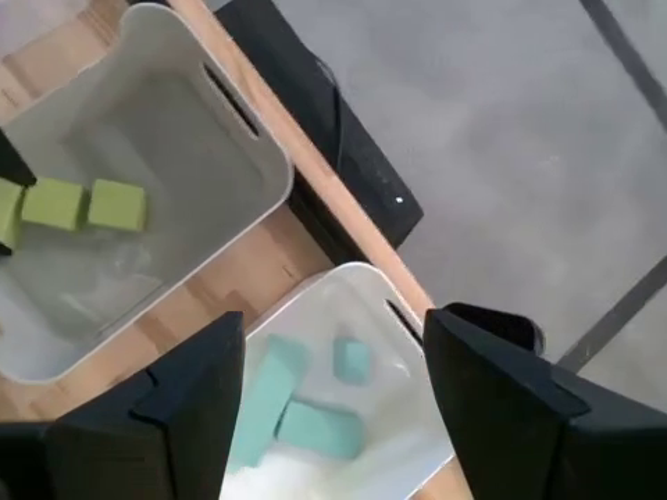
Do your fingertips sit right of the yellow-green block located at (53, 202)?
yep

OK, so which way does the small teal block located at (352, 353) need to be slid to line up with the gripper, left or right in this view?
left

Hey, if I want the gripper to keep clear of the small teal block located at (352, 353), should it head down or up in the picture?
up

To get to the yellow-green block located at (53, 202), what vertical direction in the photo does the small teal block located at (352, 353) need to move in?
up

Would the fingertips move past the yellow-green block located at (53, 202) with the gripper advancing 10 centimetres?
nope

